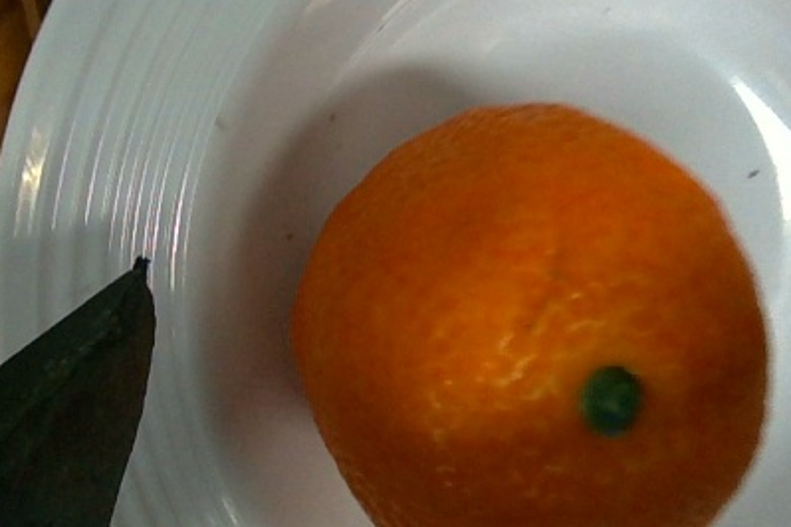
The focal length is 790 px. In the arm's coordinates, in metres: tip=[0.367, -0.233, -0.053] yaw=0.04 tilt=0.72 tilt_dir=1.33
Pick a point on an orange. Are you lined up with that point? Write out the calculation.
Orange: at (532, 345)
Going straight down, the gripper lands at: (483, 304)
Offset right in the image ≈ 0.002 m
Offset up in the image ≈ -0.004 m
Image right, in the arm's axes = (cos(yaw), sin(yaw)) = (cos(0.04), sin(0.04)) = (0.999, 0.040)
Image up, in the arm's axes = (-sin(yaw), cos(yaw)) = (-0.040, 0.999)
Move = offset right × image right + offset up × image up = 0.002 × (0.999, 0.040) + (-0.004) × (-0.040, 0.999) = (0.002, -0.004) m
New position = tip + move = (0.367, -0.233) + (0.002, -0.004) = (0.369, -0.237) m
Length of the move = √(0.002² + (-0.004)²) = 0.004 m
Lined up (within 0.02 m)? 0.004 < 0.02, so yes
